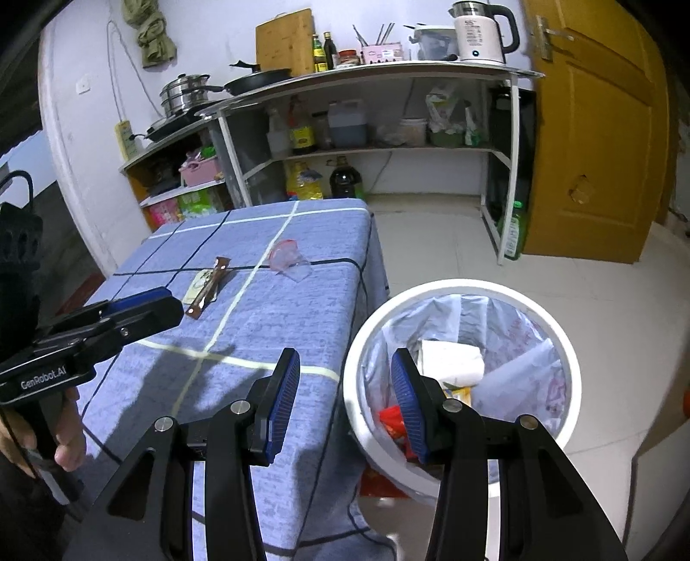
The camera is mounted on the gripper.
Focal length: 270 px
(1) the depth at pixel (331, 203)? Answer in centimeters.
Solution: 47 centimeters.
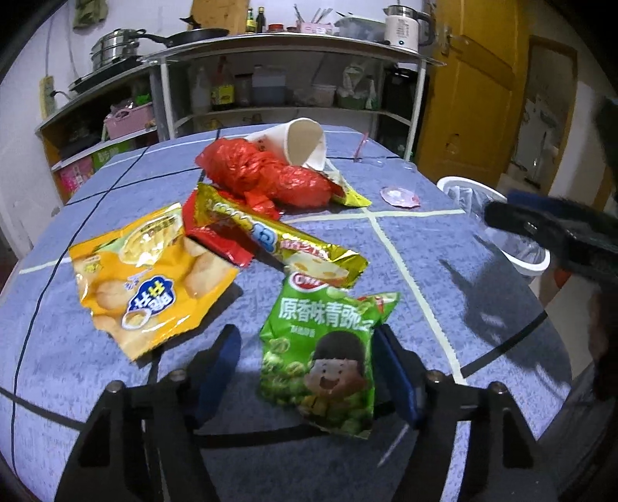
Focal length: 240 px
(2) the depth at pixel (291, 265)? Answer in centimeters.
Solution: 14 centimeters.
